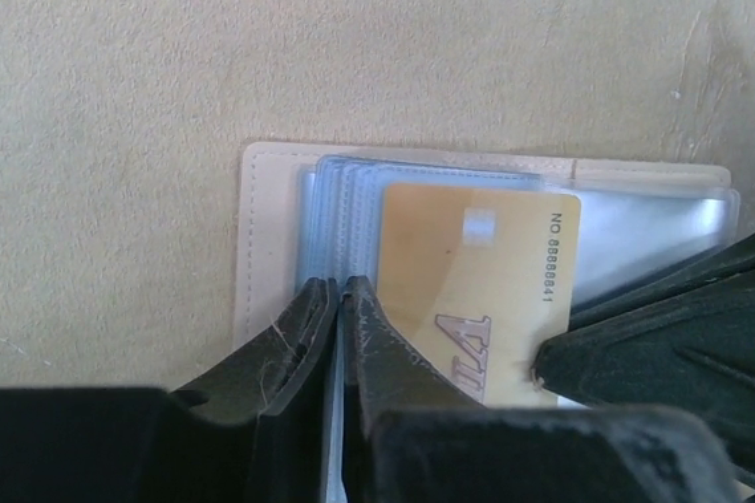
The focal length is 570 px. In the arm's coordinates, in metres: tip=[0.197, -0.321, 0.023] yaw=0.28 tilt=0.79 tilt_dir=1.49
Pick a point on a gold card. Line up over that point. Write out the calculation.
Gold card: pixel (475, 242)
Where the gripper would land: (324, 276)
Offset right in the image: about 0.038 m
Offset up in the image: about 0.011 m
Image right, in the arm's axes = (cos(yaw), sin(yaw)) = (cos(0.28), sin(0.28)) = (0.961, 0.276)
Image up, in the arm's axes = (-sin(yaw), cos(yaw)) = (-0.276, 0.961)
Move = offset right * image right + offset up * image up = 0.038 * (0.961, 0.276) + 0.011 * (-0.276, 0.961) = (0.033, 0.021) m
Goal = tip + move = (0.197, -0.321) + (0.033, 0.021) = (0.230, -0.300) m
Length of the move = sqrt(0.033^2 + 0.021^2) = 0.039 m
Lined up to begin with (within 0.02 m)? 0.039 >= 0.02, so no
